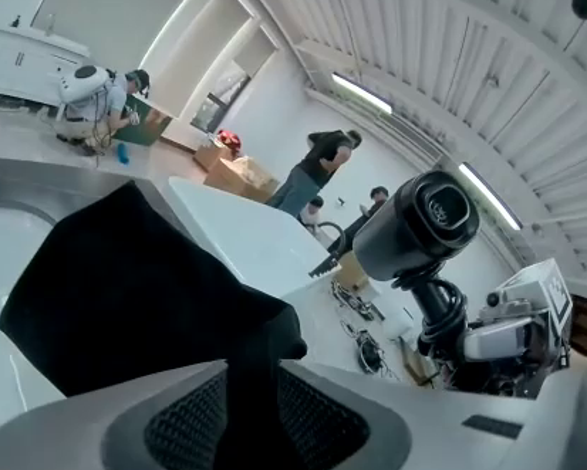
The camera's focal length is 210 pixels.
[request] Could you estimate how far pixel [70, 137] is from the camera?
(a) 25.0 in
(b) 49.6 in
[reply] (b)
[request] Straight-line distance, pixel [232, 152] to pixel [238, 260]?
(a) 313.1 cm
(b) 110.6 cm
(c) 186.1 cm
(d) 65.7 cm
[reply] (a)
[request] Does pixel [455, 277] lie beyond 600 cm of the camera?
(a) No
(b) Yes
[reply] (a)
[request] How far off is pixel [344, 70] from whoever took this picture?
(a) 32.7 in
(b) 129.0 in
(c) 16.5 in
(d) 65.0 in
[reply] (b)
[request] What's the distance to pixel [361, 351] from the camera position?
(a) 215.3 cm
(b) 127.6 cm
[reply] (a)
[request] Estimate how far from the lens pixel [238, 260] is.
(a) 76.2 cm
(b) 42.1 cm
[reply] (a)
